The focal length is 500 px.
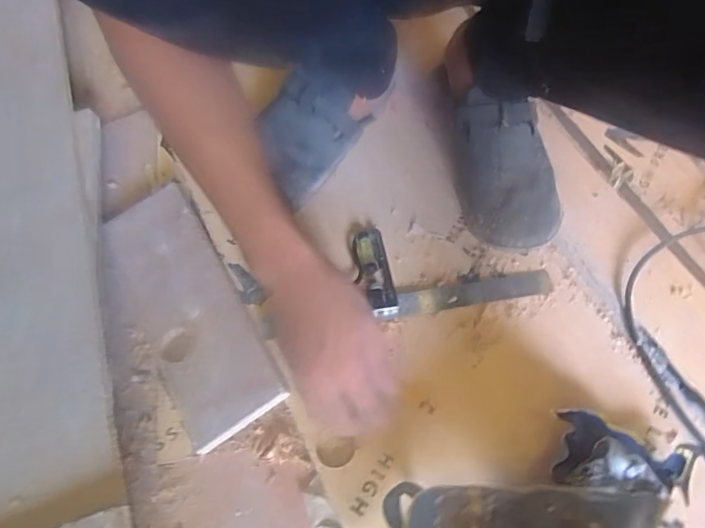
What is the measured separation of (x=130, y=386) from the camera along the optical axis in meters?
0.50

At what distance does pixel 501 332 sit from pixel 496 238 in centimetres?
9.8

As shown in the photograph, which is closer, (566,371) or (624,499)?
(624,499)

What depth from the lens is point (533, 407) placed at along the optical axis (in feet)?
1.49

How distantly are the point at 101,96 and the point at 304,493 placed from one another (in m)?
0.59

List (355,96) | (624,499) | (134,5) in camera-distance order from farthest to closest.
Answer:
(355,96) → (624,499) → (134,5)

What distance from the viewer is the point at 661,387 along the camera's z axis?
0.47 meters

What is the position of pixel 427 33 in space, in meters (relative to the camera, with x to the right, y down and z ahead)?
(0.107, -0.329, 0.709)

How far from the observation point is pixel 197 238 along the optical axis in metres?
0.54

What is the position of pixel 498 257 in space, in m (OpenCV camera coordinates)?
(0.161, -0.007, 0.540)

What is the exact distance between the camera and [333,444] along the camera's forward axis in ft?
1.47

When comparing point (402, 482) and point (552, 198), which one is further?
point (552, 198)

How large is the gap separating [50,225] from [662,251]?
0.67 m

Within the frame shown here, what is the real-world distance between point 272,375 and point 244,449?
2.99 inches

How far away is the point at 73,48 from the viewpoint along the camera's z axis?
71.4 cm

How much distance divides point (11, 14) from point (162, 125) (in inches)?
16.42

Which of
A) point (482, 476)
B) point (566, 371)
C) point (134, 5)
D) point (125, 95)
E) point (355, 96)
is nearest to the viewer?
point (134, 5)

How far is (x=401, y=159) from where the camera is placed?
60.9cm

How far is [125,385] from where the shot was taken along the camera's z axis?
1.648 feet

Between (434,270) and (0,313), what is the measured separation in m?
0.44

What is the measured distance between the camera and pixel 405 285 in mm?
521

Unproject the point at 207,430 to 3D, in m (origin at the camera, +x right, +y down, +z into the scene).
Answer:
(-0.128, 0.148, 0.457)
